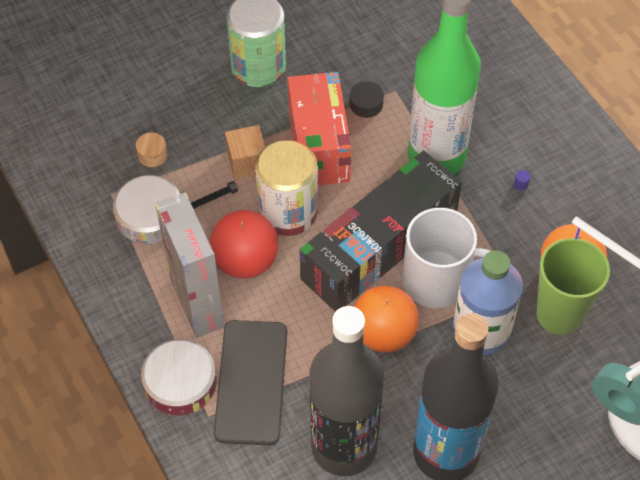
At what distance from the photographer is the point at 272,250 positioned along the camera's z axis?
155.3 centimetres

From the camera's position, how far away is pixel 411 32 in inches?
70.99

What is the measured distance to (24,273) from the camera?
8.152 feet

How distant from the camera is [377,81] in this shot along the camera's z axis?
5.767ft

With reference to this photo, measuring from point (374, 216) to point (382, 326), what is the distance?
0.144 metres

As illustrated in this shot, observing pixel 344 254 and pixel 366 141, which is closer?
pixel 344 254

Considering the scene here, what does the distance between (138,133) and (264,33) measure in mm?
215

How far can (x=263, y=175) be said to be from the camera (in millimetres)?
1540

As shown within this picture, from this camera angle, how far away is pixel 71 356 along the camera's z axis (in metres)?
2.391

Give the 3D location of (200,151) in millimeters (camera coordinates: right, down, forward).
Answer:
(-156, -116, 1697)

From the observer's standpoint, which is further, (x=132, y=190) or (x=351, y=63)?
(x=351, y=63)

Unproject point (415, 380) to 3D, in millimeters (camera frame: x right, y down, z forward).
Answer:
(112, 165, 1523)

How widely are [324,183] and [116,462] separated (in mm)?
855

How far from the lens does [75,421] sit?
232.3cm

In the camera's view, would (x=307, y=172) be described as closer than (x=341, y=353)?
No

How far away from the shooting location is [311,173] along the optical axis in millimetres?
1542

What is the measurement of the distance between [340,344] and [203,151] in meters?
0.534
